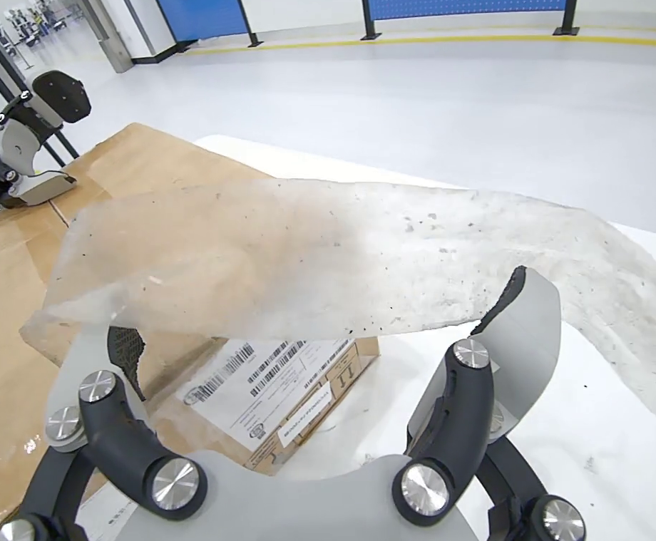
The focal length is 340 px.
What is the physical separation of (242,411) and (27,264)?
191 mm

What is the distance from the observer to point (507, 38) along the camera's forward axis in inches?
87.60

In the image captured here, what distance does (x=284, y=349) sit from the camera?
19.1cm

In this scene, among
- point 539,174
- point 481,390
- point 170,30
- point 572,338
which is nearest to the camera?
point 481,390

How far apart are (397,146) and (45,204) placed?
1683 millimetres

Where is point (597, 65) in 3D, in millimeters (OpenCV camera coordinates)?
(1517, -1141, 1781)

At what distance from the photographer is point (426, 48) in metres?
2.398

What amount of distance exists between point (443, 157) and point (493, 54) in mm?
1132

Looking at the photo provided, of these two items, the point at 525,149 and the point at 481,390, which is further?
the point at 525,149

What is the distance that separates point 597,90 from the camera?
165.1 cm

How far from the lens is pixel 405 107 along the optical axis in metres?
1.962

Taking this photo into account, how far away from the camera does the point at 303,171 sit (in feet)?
1.680

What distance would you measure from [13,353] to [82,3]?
17.557ft

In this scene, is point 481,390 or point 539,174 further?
point 539,174

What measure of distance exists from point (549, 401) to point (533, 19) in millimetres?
2914

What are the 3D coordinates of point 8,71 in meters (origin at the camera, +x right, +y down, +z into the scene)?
(-0.973, -0.602, 0.915)

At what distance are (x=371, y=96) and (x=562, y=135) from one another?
114.1cm

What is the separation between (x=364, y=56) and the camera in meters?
2.568

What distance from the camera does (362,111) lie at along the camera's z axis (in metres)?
2.039

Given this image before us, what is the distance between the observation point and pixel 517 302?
0.278 feet

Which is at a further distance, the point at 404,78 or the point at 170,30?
the point at 170,30

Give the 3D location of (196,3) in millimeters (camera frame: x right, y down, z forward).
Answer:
(-1479, -2970, 3485)

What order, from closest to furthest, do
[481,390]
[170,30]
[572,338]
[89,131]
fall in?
1. [481,390]
2. [572,338]
3. [89,131]
4. [170,30]
